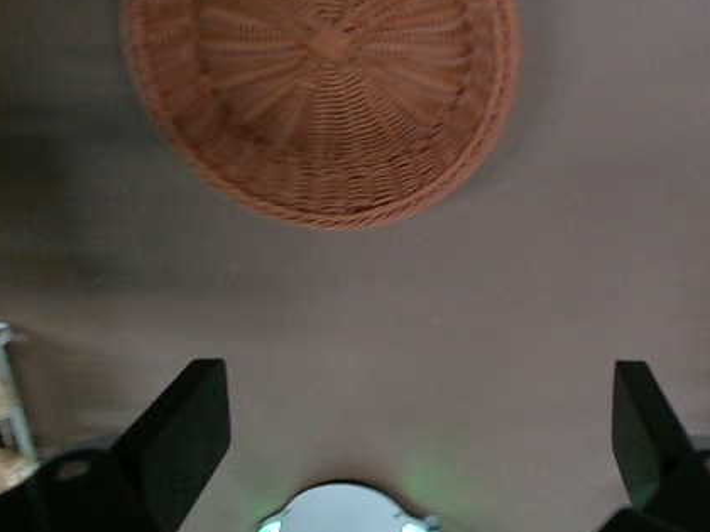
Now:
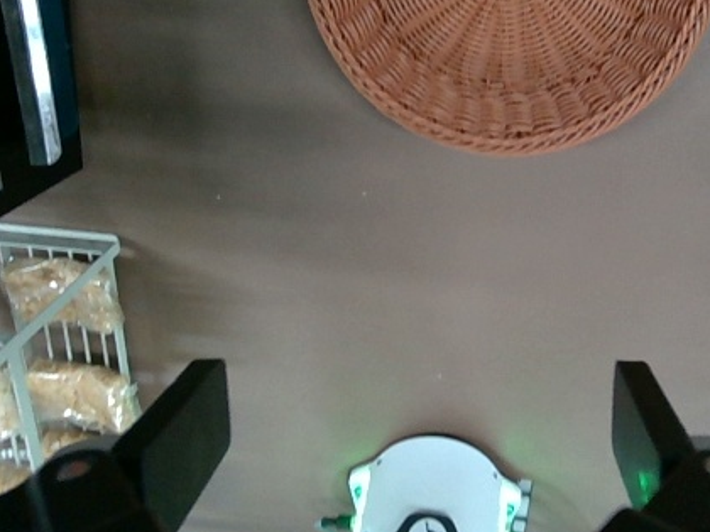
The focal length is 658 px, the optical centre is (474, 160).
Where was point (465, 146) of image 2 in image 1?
[309, 223]
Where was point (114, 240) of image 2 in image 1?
[3, 328]
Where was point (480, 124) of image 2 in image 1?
[323, 201]
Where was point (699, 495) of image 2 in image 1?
on the gripper
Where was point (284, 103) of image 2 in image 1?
[147, 191]
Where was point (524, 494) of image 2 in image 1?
[432, 528]
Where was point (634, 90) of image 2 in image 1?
[457, 161]
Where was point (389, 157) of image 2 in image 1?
[253, 232]
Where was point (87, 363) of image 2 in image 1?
out of view
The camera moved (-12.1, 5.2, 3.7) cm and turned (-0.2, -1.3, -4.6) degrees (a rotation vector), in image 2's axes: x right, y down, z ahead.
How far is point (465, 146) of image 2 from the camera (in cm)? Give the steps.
Same point in image 1: (309, 223)
Lens distortion: small
With the camera's turn undone = (309, 223) rotated by (0.2, 1.3, 4.6) degrees = (320, 208)
Shift in x = 320 - 465 = -145 px
Pixels from centre = 320 - 474 = -154 px
Depth = (focal length * move right - pixels from centre * move ahead) / shift = (658 * (-12.1) - (-154) * 3.7) / (-145) = (-7961.8 - (-569.8)) / (-145) = -7392 / (-145) = 51.0 cm
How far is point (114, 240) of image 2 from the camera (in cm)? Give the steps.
Same point in image 1: (3, 328)
Lens distortion: small
With the camera's turn undone = (3, 328) rotated by (0.2, 1.3, 4.6) degrees = (14, 286)
Shift in x = 14 - 114 = -100 px
Pixels from centre = 14 - 474 = -460 px
Depth = (focal length * move right - pixels from centre * move ahead) / shift = (658 * (-12.1) - (-460) * 3.7) / (-100) = (-7961.8 - (-1702)) / (-100) = -6259.8 / (-100) = 62.6 cm
